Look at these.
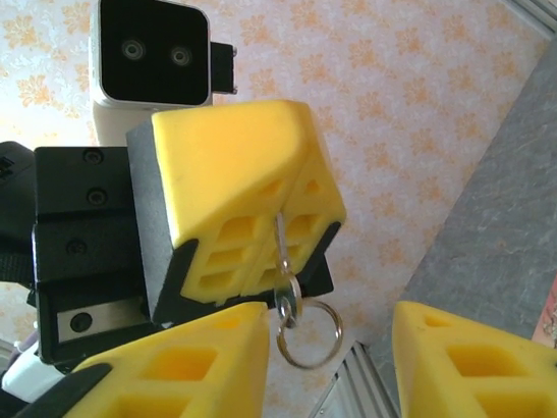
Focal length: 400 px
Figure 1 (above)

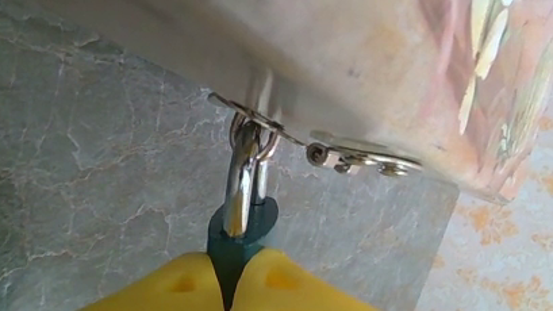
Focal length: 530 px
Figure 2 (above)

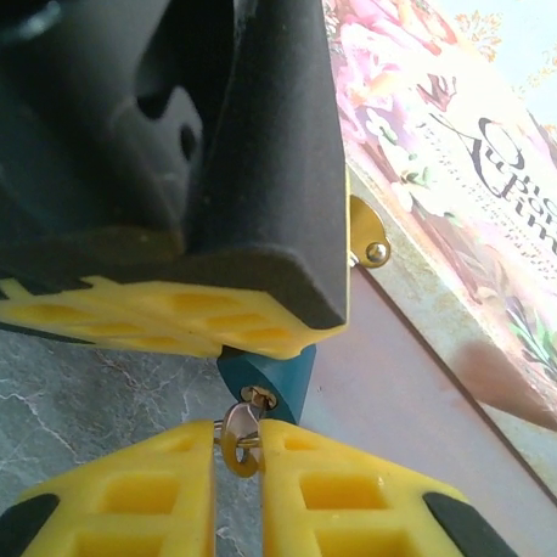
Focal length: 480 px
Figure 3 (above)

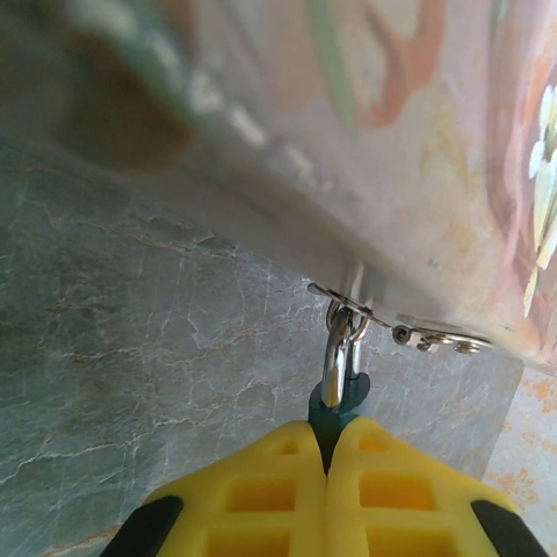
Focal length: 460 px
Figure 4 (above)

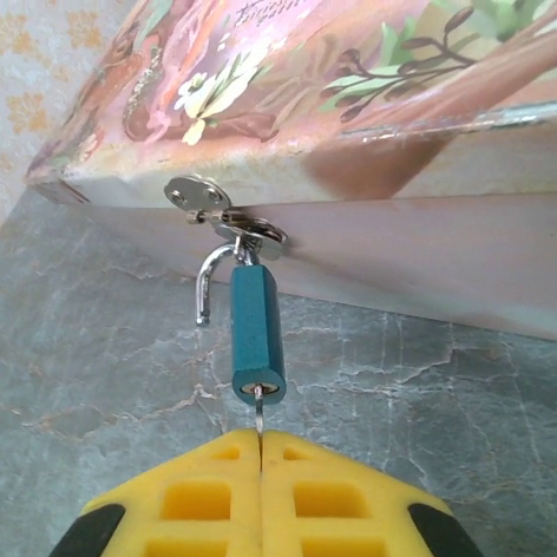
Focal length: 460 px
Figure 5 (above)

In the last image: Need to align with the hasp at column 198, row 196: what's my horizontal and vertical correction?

Left: 1.7 cm / up: 4.1 cm

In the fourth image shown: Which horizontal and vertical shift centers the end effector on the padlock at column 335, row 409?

Right: 0.2 cm / up: 1.0 cm

